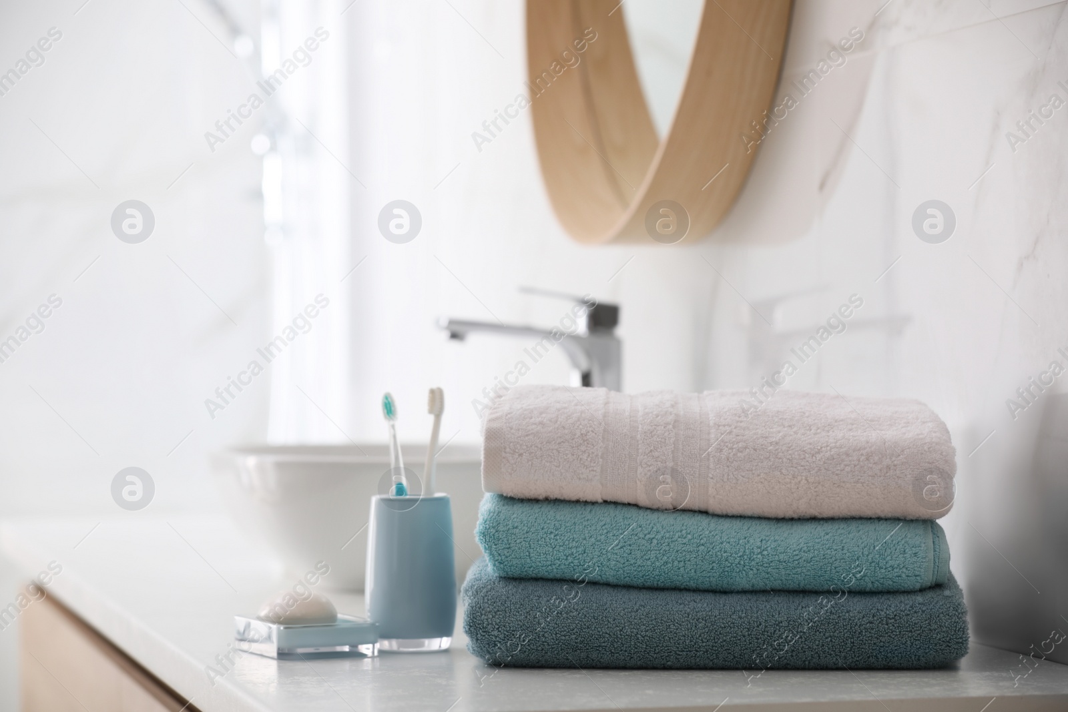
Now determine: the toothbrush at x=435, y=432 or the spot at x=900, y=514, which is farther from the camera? The toothbrush at x=435, y=432
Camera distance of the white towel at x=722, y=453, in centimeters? Roughly 96.8cm
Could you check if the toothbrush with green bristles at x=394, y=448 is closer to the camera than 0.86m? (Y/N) N
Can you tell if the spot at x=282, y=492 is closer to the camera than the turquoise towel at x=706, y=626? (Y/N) N
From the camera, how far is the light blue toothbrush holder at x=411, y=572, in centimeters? Roughly 105.3cm
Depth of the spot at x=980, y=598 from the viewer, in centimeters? Roughly 107.4cm
